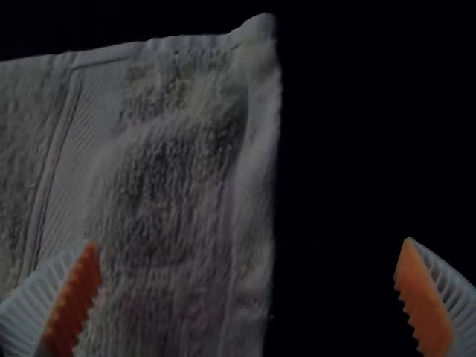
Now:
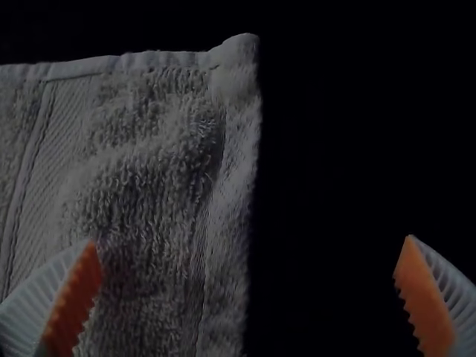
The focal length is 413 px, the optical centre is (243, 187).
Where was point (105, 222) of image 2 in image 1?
[136, 191]
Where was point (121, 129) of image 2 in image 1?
[150, 106]
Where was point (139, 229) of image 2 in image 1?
[169, 197]
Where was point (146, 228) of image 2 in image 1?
[175, 195]
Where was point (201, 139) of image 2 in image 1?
[227, 110]
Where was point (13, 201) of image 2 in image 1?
[43, 180]
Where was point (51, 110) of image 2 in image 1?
[80, 93]
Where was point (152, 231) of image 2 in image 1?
[182, 198]
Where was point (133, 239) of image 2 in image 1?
[163, 206]
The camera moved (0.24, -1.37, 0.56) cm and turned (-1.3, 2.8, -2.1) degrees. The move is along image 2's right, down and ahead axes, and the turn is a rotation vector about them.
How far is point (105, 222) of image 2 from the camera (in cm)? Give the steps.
In image 1: (136, 191)
Lens distortion: too large to triangulate
Depth ≈ 11.7 cm
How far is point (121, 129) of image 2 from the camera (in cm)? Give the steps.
In image 1: (150, 106)
Lens distortion: too large to triangulate
Depth ≈ 13.1 cm
